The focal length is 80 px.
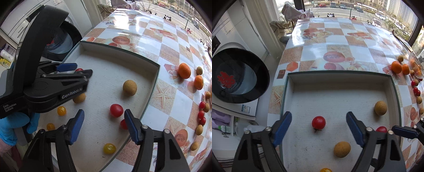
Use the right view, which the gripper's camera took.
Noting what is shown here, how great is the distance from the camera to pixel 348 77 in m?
0.139

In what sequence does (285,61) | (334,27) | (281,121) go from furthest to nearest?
1. (334,27)
2. (285,61)
3. (281,121)

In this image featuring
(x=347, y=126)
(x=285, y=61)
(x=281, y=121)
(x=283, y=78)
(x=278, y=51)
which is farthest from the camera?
(x=278, y=51)

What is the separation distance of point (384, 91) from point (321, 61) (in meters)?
0.166

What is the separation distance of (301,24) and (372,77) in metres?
0.364

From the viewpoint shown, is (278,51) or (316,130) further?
(278,51)

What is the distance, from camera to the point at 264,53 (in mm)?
967

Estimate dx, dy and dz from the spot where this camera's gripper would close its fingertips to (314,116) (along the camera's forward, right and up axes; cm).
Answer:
(0.4, -0.8, -1.0)

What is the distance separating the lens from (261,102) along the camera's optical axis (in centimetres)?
73.4

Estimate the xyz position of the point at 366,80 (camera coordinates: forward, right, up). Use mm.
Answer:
(142, 93, 20)

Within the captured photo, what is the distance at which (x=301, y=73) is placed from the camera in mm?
134

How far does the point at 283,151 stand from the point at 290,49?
24.9 centimetres

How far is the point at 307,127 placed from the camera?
0.127 metres

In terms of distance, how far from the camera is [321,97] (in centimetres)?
14.6

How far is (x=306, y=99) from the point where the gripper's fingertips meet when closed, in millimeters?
33

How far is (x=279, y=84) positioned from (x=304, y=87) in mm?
61

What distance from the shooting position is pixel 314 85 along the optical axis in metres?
0.155

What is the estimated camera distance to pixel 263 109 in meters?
0.705

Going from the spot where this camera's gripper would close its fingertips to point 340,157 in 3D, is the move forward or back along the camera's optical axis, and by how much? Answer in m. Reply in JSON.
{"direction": "back", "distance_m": 0.042}

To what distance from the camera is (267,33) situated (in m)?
0.573

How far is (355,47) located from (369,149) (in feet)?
0.785

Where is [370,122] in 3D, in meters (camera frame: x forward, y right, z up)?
(0.121, 0.096, -0.060)

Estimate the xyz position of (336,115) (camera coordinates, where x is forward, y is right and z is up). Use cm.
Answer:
(13.2, 3.0, -4.2)

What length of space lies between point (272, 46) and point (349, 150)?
108.6 centimetres

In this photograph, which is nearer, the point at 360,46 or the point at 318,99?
the point at 318,99

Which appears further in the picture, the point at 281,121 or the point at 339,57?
the point at 339,57

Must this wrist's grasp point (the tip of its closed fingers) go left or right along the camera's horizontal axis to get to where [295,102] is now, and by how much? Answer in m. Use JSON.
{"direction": "left", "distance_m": 0.043}
